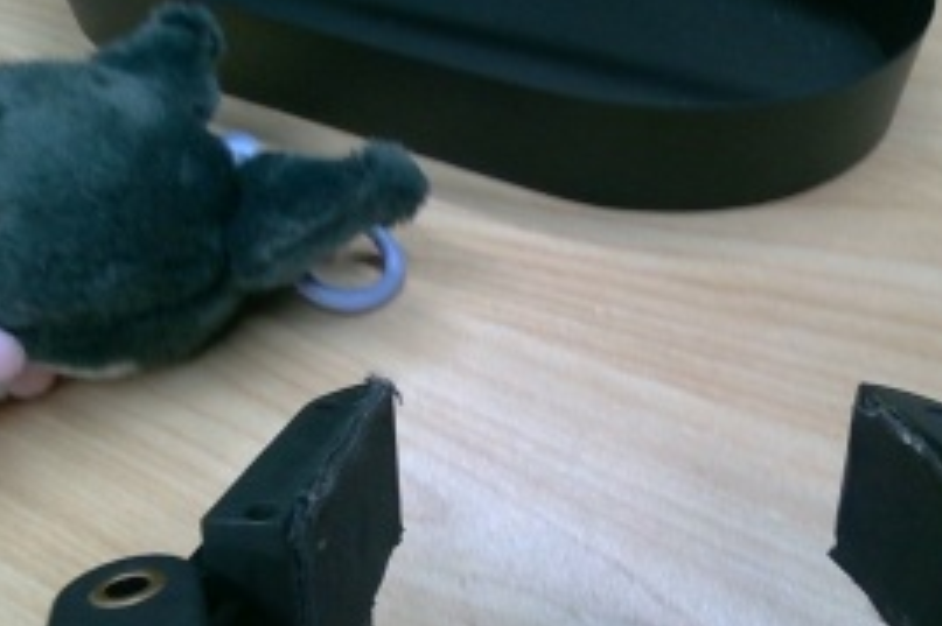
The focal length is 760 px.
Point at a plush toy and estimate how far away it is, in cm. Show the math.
Location: (57, 211)
Edge pixels: (12, 65), (135, 370)
Apparent size = sqrt((135 - 12)**2 + (370 - 65)**2) = 329 px
Physical size ~ 6.2 cm
Depth = focal length * physical size / apparent size = 760 * 6.2 / 329 = 14.3 cm
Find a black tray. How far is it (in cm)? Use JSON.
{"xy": [593, 71], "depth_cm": 23.6}
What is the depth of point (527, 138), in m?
0.190
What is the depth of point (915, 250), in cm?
18.7
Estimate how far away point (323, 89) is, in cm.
20.9
